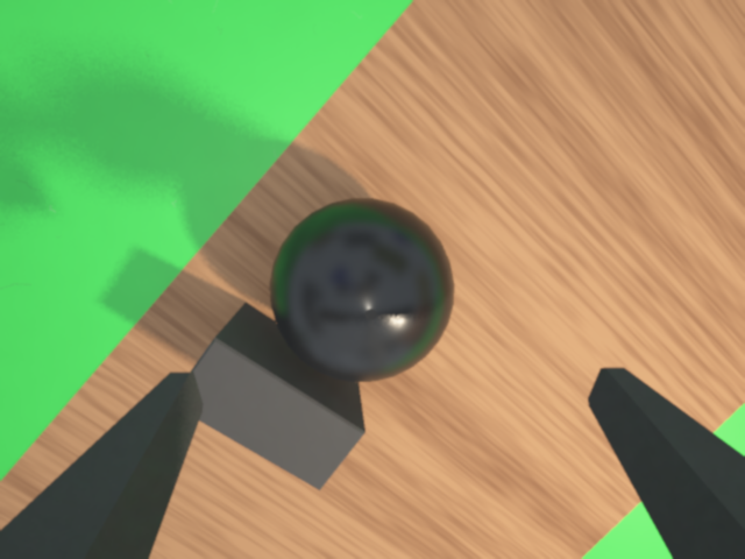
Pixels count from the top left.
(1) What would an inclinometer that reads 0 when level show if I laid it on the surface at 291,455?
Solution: 0 deg.
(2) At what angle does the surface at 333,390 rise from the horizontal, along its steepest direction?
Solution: 90 deg.
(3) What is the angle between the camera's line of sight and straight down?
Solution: 12 deg.
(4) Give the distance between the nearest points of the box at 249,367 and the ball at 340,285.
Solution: 6mm.
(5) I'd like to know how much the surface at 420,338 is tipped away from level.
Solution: 36 deg.
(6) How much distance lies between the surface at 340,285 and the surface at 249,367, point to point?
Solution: 46mm.
